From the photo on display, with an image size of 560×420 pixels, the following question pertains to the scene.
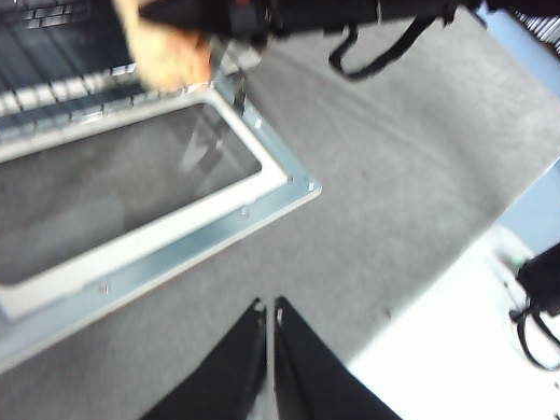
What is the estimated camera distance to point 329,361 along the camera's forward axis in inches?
3.47

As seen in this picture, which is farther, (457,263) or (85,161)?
(457,263)

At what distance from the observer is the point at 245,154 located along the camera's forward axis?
1.554 feet

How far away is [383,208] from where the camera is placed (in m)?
0.519

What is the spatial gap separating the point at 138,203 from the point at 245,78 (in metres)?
0.213

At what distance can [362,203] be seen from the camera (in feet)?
1.674

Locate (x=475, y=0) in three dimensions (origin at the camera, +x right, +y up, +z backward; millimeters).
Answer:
(121, 130, -304)

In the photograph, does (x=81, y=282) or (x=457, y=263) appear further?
(x=457, y=263)

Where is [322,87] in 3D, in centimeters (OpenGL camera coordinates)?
(5.1, 14.8, -58.9)

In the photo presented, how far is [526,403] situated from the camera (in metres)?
0.457

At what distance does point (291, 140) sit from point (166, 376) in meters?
0.275

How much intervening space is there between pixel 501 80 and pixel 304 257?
0.556 metres

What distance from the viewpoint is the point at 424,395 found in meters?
0.416

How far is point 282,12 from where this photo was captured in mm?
301

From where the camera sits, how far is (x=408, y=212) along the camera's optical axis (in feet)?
1.744

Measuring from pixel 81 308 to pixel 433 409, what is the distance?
0.292m

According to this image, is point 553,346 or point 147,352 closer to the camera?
point 147,352
